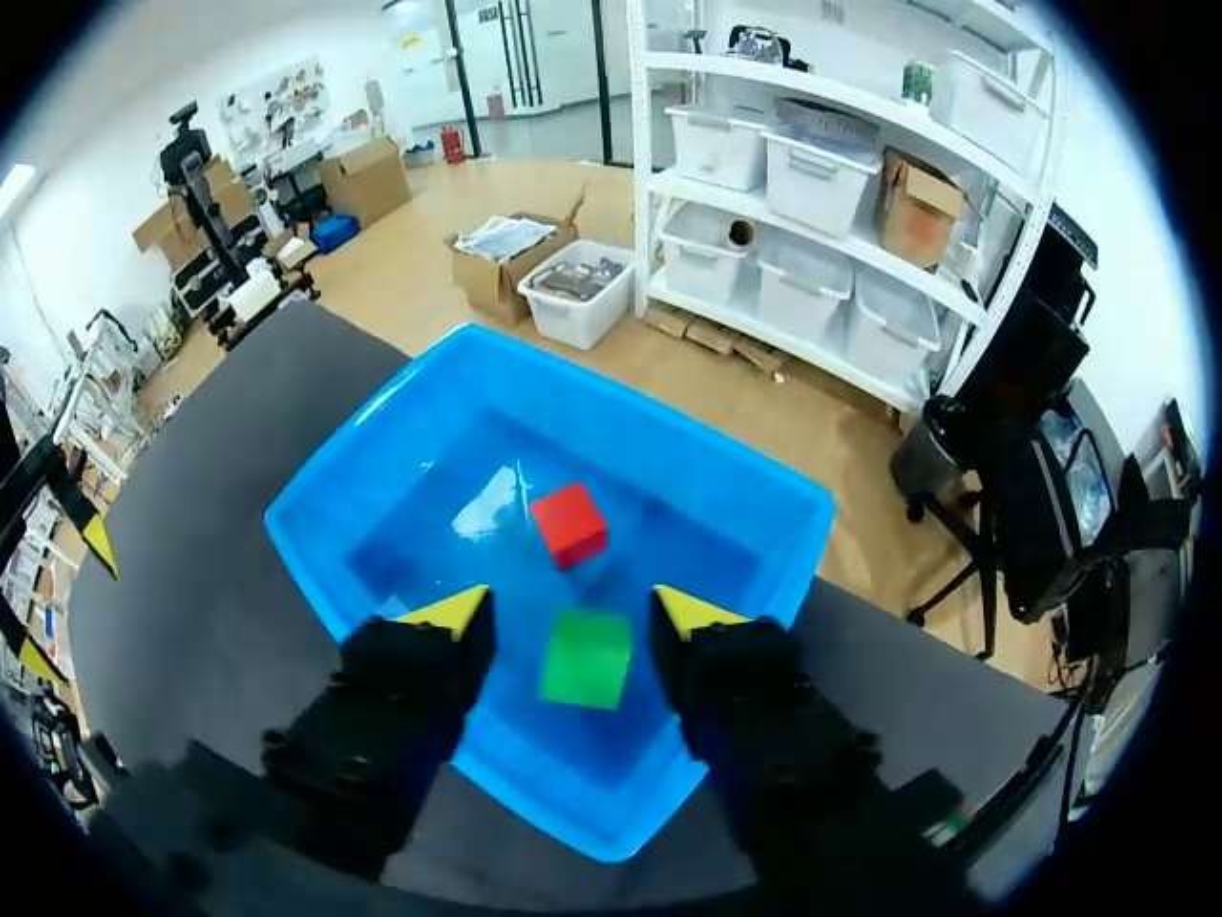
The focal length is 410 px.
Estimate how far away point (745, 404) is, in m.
1.19
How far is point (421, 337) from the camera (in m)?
1.45
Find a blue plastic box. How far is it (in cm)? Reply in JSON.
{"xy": [405, 514], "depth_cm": 23.5}
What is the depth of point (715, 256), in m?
1.09
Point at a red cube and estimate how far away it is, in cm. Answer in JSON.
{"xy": [569, 524], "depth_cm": 19.2}
